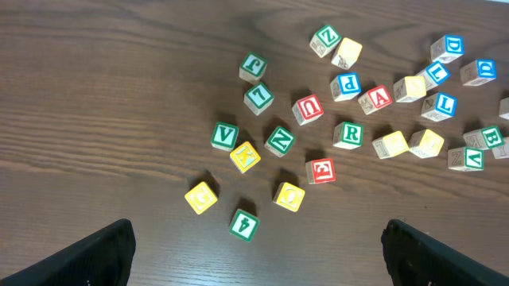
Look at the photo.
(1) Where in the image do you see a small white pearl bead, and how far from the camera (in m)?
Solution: This image doesn't seem to have a small white pearl bead in it.
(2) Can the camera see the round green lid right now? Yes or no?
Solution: no
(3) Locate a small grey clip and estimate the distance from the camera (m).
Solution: I don't see a small grey clip.
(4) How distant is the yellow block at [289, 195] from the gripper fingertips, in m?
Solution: Close to 0.242 metres.
